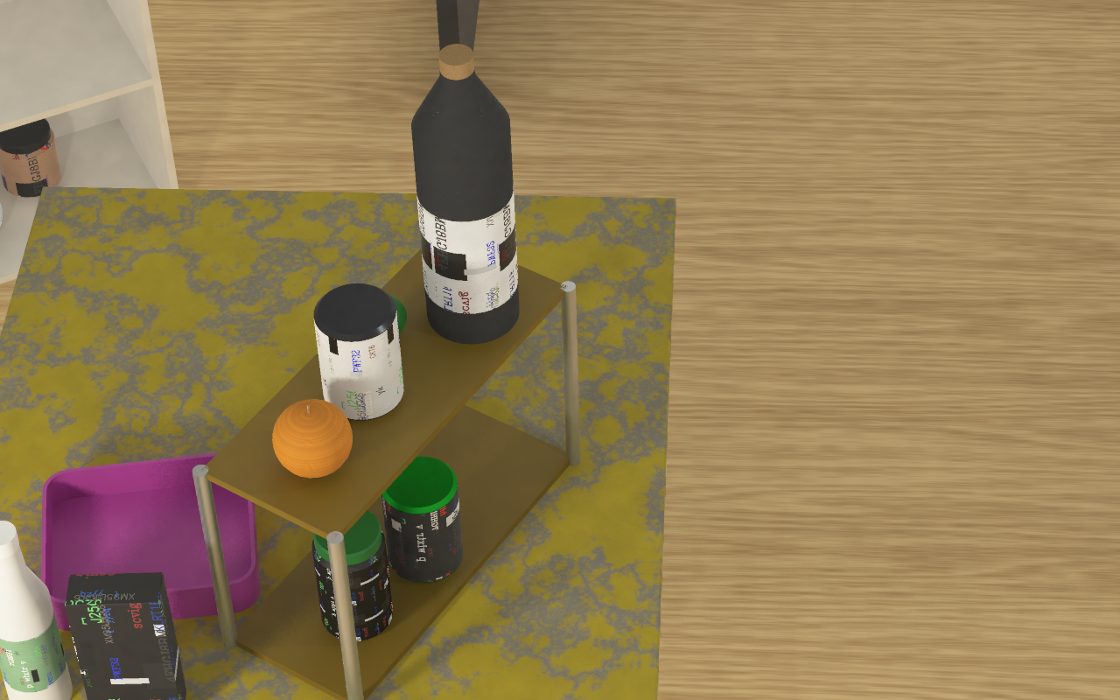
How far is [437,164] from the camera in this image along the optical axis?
237.9 cm

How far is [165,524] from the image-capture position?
8.879 feet

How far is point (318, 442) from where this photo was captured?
2.37 metres

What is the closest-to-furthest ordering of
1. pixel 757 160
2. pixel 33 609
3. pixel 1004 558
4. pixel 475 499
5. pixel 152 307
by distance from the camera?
pixel 33 609, pixel 475 499, pixel 152 307, pixel 1004 558, pixel 757 160

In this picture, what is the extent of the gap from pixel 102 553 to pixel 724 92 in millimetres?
1755

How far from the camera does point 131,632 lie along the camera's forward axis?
2.44m

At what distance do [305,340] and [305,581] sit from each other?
1.128 ft

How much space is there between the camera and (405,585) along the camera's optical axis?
2635 mm

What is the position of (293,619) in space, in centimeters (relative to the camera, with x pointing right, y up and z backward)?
(-25.7, -26.1, -260.8)

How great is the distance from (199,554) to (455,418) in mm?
305

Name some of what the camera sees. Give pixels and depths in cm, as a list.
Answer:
- jar (360, 577): 251.6 cm
- tray (146, 533): 269.9 cm

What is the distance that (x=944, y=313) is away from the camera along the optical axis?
150.20 inches

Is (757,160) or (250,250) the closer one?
(250,250)

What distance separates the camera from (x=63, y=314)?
115.30 inches

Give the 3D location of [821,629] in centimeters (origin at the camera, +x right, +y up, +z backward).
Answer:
(33.1, -35.4, -341.8)

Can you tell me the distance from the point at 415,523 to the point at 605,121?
65.22 inches

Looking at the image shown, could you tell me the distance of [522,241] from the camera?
2.99 meters

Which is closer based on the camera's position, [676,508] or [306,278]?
[306,278]
